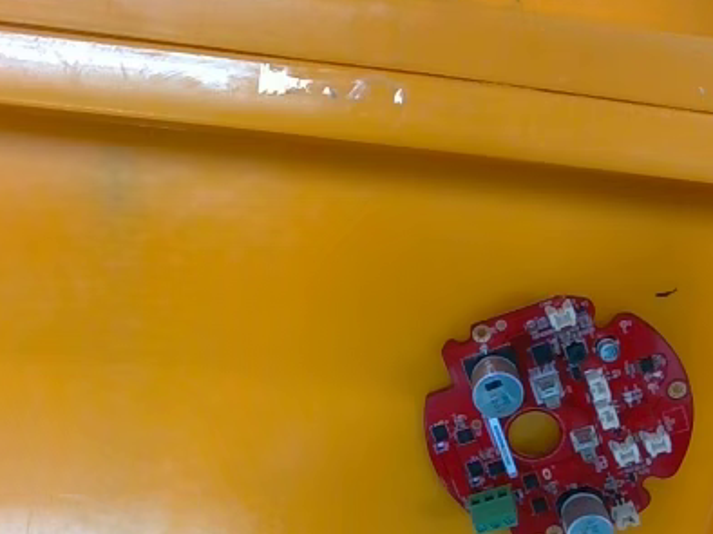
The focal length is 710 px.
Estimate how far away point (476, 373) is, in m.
0.230
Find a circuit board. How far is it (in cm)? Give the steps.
Pixel: (621, 404)
Endpoints: (426, 435), (691, 398)
Span in the image = √((691 - 426)² + (435 - 398)²) = 268 px
Actual span ≈ 9.1 cm
Depth = focal length · actual span / span in the image = 710 · 9.1 / 268 = 24.1 cm
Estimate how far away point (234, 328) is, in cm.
23.4
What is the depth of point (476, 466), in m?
0.254
